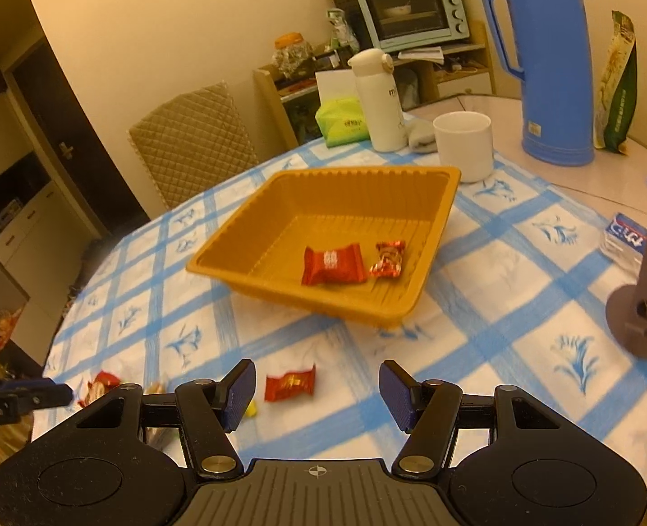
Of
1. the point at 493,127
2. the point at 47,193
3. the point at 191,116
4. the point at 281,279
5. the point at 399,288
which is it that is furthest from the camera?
the point at 47,193

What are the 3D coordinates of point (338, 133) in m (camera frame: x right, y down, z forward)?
(0.031, -0.262, 0.647)

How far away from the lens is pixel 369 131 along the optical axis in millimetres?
581

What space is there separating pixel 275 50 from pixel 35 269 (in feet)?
7.239

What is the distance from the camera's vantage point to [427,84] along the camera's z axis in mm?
1135

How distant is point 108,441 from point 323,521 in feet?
0.156

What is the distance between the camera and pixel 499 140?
516 mm

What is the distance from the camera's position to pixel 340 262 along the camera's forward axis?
36.1 centimetres

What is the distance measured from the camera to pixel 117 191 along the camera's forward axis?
277.1cm

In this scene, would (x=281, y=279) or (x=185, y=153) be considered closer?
(x=281, y=279)

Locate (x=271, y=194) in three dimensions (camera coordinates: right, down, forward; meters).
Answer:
(-0.074, -0.099, 0.476)

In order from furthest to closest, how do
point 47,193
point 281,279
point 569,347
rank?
point 47,193, point 281,279, point 569,347

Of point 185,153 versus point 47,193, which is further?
point 47,193

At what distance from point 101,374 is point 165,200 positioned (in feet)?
3.399

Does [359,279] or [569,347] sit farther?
[359,279]

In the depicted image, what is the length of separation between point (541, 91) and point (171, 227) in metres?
0.715

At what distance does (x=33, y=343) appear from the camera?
1563 mm

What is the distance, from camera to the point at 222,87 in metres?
1.119

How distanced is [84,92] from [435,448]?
166.9cm

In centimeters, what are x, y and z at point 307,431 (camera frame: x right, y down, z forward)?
(-1.3, 13.9, 25.5)

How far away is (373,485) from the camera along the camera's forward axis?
49 mm

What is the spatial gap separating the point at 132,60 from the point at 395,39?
1067mm

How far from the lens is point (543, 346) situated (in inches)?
9.37
